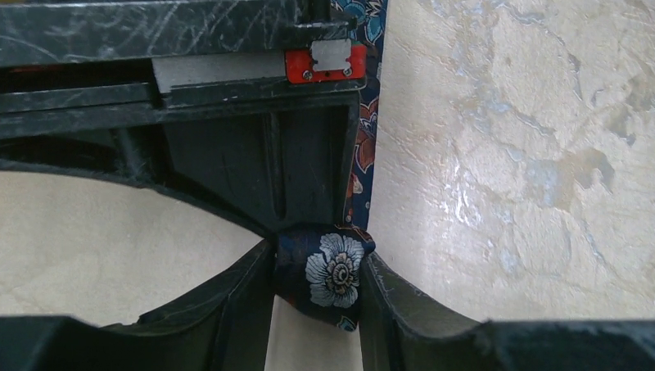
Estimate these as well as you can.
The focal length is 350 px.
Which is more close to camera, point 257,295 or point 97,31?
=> point 97,31
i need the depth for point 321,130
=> 10.9 cm
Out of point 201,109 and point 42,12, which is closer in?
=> point 42,12
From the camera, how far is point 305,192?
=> 12.2 cm
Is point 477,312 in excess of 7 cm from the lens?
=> yes
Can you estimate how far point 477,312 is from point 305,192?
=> 10.5 cm
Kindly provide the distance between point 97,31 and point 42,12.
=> 0.8 cm
